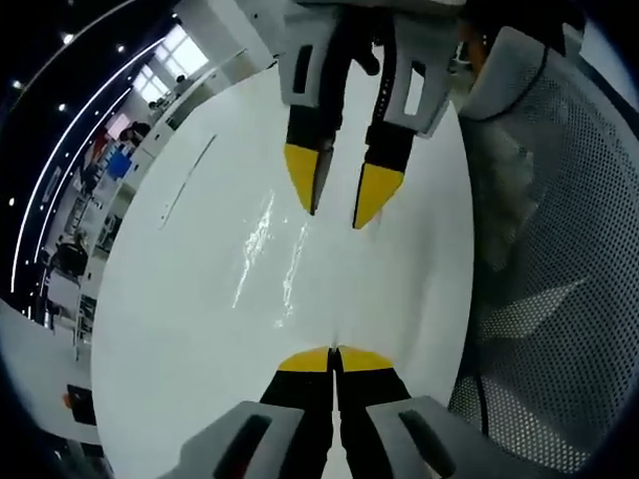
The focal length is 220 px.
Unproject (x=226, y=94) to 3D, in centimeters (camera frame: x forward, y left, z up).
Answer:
(74.8, 40.8, 62.7)

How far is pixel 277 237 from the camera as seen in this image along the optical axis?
27.5 cm

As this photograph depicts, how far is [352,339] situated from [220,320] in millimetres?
178

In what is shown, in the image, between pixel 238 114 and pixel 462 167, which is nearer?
pixel 462 167

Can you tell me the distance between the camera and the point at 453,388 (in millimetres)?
126

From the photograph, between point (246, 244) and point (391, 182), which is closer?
point (391, 182)

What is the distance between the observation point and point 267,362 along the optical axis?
0.208 m

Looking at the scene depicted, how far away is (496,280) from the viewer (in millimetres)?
144

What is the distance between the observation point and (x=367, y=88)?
354 mm

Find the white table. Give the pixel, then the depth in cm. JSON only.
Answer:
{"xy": [177, 307], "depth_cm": 31.0}

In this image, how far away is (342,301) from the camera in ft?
0.675

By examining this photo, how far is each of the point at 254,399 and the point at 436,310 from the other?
213mm

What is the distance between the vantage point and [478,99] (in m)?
0.184

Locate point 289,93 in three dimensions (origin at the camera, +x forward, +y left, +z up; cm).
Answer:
(10.0, 1.7, 7.8)

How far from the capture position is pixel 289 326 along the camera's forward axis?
217 mm

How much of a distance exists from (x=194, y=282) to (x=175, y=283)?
67mm

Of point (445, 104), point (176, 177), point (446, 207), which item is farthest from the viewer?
point (176, 177)

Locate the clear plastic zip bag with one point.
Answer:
(273,254)

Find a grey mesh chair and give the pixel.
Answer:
[575,254]

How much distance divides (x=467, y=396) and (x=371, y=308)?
0.403 feet
